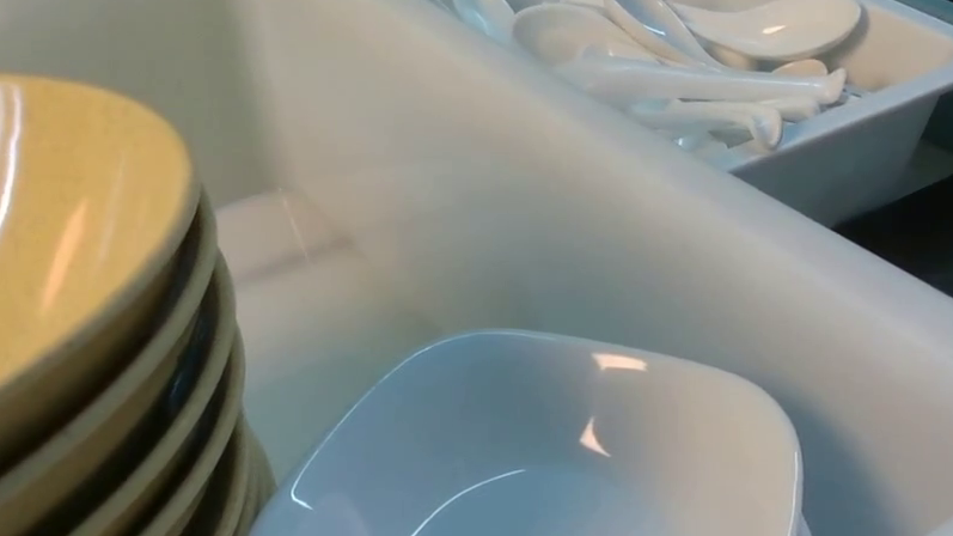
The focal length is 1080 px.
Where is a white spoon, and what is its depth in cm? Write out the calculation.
Location: (795, 25)
Endpoints: (699, 36), (858, 19)
Apparent span = √((858 − 699)² + (36 − 19)²) = 160 px
Actual span ≈ 8.0 cm
Depth = focal length × actual span / apparent span = 1080 × 8.0 / 160 = 54.0 cm
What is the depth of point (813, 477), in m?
0.30
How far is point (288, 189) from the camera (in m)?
0.60
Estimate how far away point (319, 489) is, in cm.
26.9
